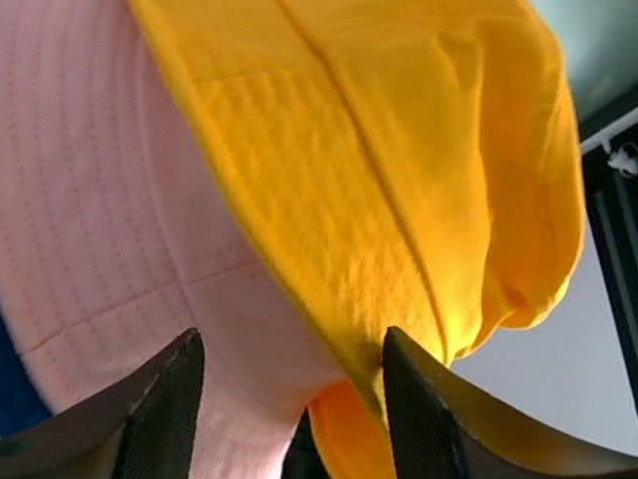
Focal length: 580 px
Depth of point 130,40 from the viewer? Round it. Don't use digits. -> Seven inches.
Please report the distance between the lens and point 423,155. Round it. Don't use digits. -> Seven inches.
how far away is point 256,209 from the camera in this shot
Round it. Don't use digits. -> Six inches.
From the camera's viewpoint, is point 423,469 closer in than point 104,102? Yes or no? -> Yes.
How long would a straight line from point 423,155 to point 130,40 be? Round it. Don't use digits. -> Four inches.
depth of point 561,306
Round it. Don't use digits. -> Thirty-five inches.
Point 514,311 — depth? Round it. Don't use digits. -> Nine inches.
